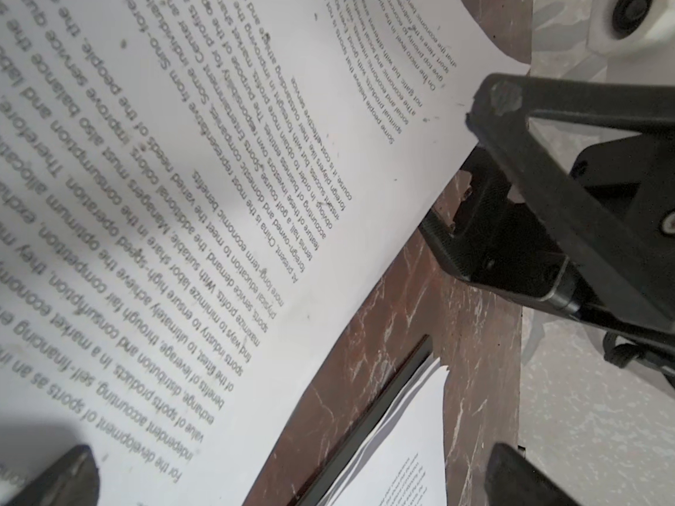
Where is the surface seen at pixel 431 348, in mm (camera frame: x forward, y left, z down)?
(287, -63, 61)

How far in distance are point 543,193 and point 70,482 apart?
0.442 feet

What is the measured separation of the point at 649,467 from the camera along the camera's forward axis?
24.31 inches

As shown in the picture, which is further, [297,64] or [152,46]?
[297,64]

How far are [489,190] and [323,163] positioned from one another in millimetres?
95

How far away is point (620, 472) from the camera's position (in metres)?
0.639

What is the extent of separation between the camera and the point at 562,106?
121mm

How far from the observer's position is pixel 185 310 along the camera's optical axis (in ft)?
0.367

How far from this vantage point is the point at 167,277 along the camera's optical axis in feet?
0.347

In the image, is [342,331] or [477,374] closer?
[342,331]

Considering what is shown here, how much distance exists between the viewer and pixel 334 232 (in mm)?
173

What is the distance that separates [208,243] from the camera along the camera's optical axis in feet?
0.383

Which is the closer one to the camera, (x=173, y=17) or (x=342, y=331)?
(x=173, y=17)

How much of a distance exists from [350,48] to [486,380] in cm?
37.0

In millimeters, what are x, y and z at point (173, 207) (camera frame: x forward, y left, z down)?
(105, 46, -12)

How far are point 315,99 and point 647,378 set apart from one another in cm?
63.5

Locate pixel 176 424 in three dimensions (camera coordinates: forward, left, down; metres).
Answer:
(0.113, 0.048, 0.047)

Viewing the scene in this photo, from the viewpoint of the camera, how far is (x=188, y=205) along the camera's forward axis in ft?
0.358

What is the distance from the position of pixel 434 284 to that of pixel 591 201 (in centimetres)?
17.1

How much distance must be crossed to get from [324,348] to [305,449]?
0.040 meters

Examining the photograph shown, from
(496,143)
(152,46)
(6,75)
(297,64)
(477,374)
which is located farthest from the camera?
(477,374)

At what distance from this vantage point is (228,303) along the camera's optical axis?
12.6 cm

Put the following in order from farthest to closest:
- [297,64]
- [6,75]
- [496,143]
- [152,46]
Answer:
[297,64] → [496,143] → [152,46] → [6,75]
